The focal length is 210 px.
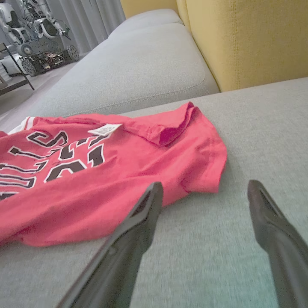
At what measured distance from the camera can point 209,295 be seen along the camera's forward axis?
0.128 meters

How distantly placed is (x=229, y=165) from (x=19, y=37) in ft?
12.545

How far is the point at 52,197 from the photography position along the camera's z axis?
224 millimetres

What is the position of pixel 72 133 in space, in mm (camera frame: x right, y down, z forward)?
(-112, -28, 336)

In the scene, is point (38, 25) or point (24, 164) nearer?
point (24, 164)

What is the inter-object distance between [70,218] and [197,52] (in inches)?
29.87

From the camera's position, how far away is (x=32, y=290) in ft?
0.577

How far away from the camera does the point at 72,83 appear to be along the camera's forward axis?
727mm

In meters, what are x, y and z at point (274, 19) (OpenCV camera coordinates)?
(0.230, -0.264, 0.384)

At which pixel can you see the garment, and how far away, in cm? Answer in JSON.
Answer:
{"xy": [56, 188], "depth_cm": 23.1}

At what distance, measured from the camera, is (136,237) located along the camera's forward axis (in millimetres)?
75

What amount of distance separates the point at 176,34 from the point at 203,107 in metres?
0.830

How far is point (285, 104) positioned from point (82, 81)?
60.3cm

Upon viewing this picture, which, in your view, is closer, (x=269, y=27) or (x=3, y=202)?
(x=3, y=202)

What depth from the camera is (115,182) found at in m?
0.201

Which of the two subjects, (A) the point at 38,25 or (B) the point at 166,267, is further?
(A) the point at 38,25

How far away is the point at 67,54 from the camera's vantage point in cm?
311.9

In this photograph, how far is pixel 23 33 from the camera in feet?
10.631
